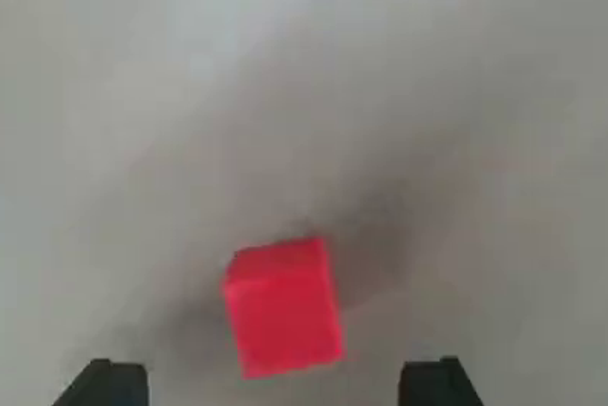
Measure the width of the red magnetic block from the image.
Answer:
Probably around 3.7 cm.
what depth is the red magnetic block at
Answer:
Somewhere near 19.4 cm.
